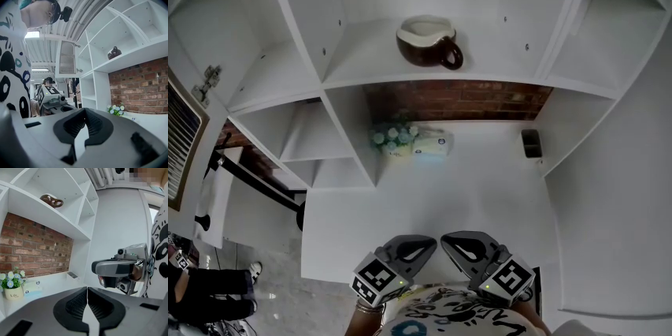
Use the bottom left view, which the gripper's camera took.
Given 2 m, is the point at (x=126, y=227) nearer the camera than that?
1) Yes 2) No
1) Yes
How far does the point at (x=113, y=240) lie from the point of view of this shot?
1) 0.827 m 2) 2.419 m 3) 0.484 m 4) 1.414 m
1) 0.827 m
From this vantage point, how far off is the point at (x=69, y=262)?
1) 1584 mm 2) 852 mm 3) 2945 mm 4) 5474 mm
2) 852 mm
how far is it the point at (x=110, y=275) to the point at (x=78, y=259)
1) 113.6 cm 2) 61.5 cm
2) 61.5 cm
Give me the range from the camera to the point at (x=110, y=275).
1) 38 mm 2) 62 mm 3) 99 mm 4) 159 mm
3) 99 mm
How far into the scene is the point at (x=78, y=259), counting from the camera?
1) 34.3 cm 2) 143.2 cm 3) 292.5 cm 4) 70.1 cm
4) 70.1 cm
